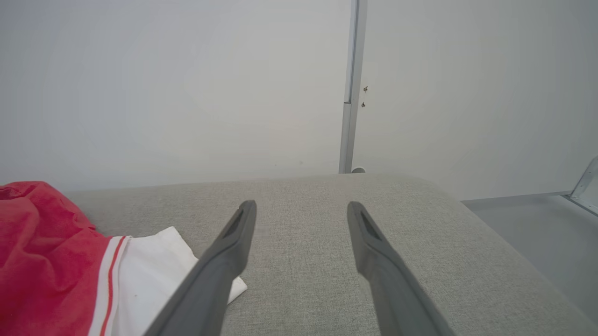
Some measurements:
| can see the pale wall | True. |
| the garment near [42, 251] camera range | 21.6 cm. |
| camera-to-pixel [197, 199] distance | 35.7 cm. |
